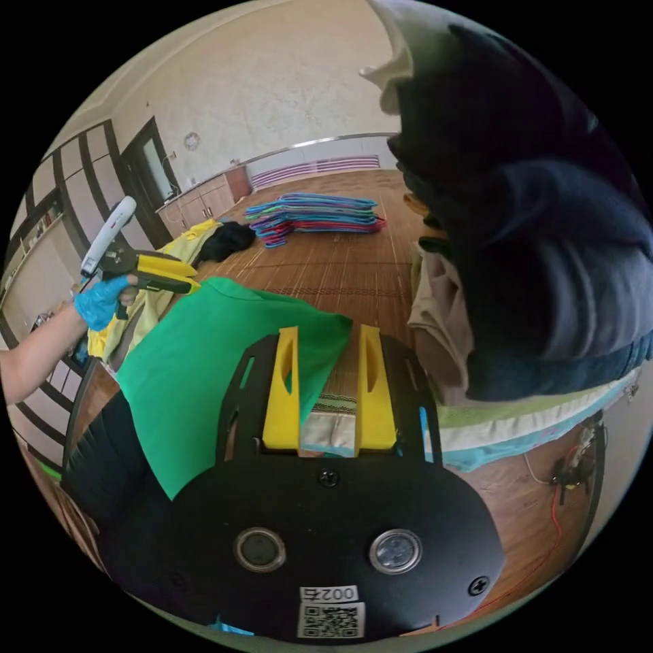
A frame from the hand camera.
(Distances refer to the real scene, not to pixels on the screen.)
How much distance lies between point 401,336 and point 392,248, point to point?
Answer:
about 29.1 centimeters
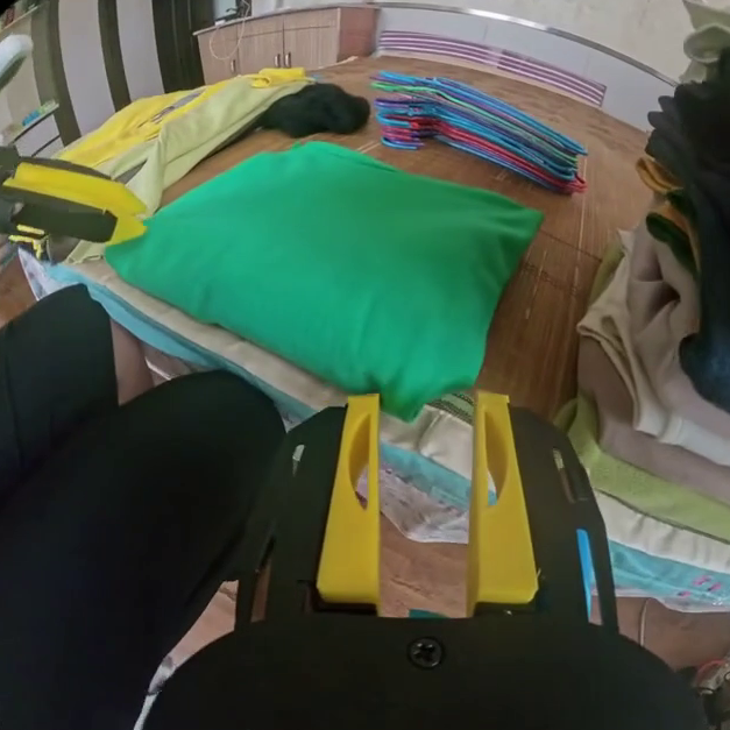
How much distance lies between point 214,263 and point 217,261, point to point?
Answer:
about 0.3 centimeters
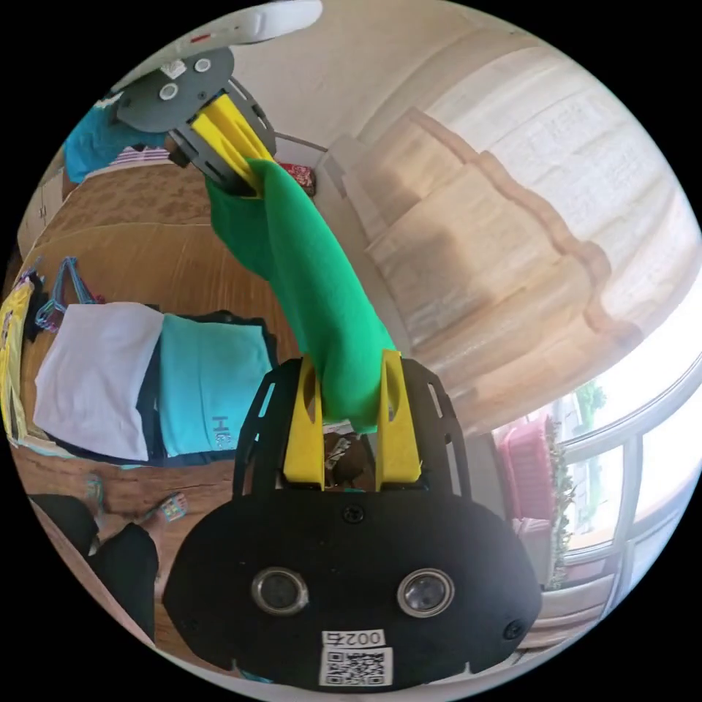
How much distance lies between point 275,534 and point 443,521, point to point?
Answer:
about 4.4 centimeters
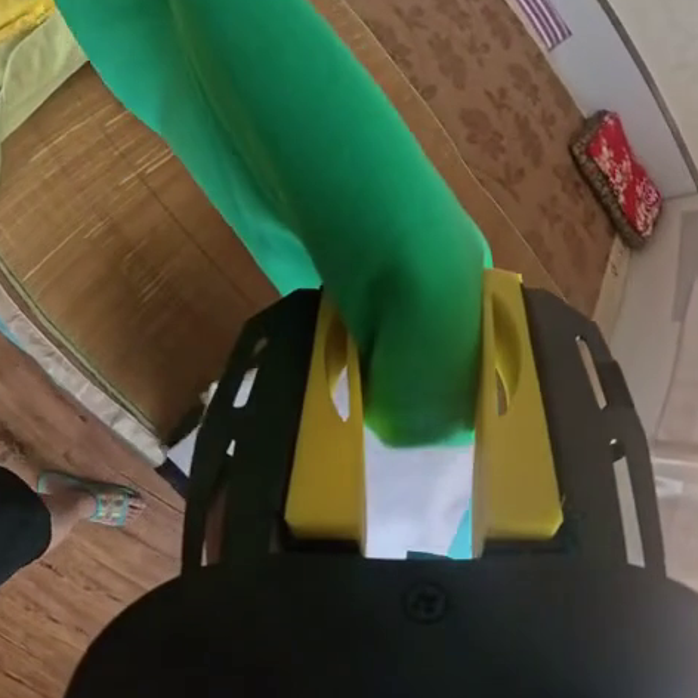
How much distance lies between point 570,179 and point 95,343, point to point?
Answer:
about 185.7 centimeters
